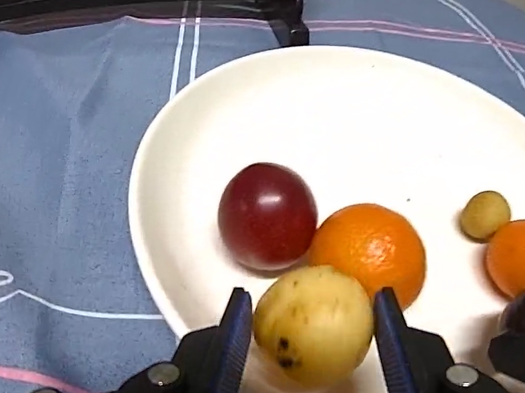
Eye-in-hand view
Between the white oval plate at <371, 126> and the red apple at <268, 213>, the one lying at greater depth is the white oval plate.
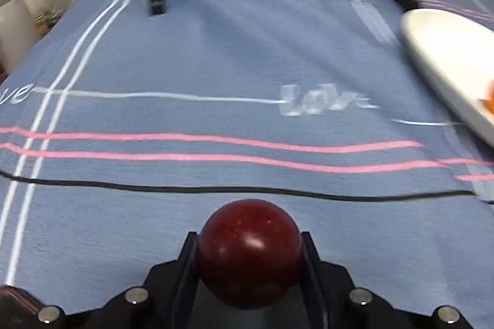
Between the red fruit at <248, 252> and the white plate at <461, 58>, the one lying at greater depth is the white plate.
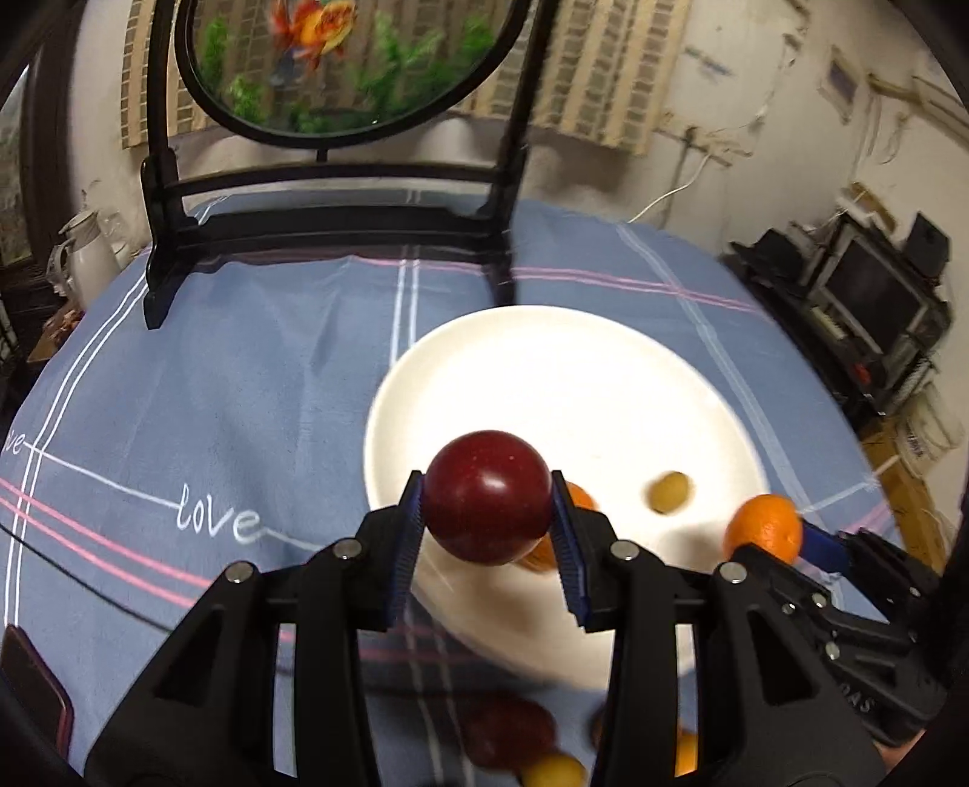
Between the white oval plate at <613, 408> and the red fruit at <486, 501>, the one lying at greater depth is the white oval plate.
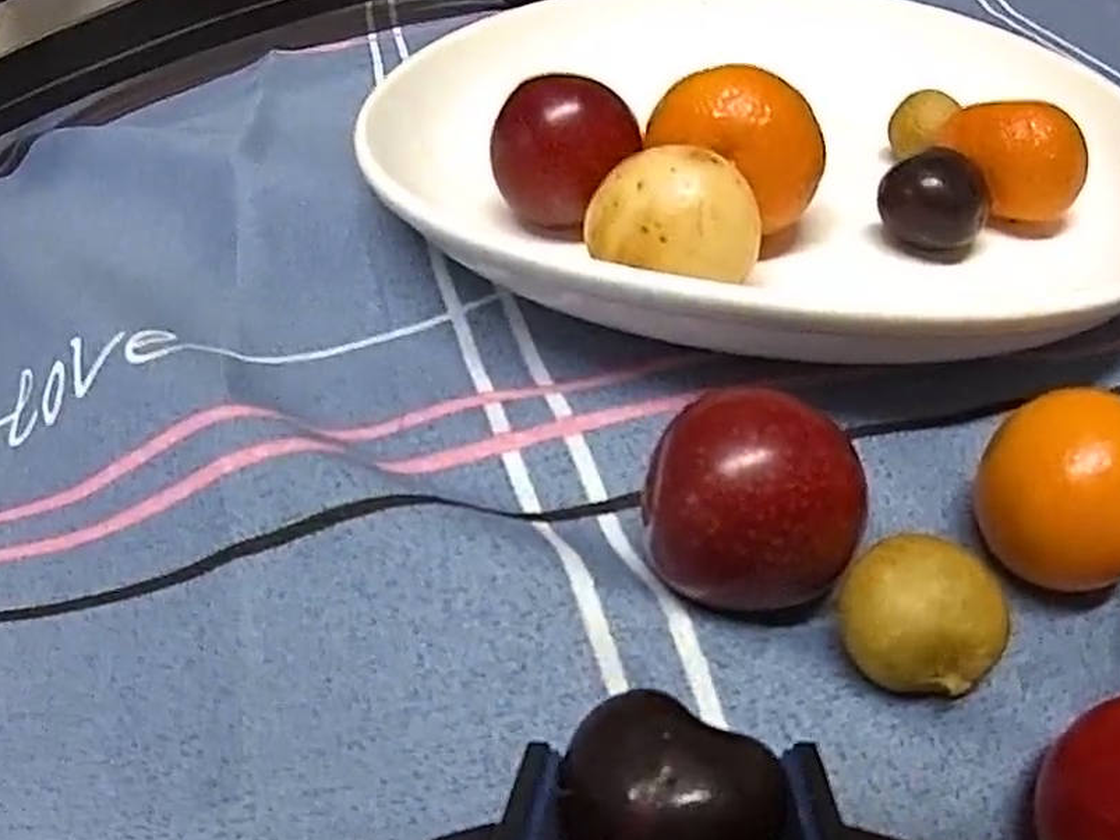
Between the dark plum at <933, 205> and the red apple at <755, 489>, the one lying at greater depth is the dark plum.
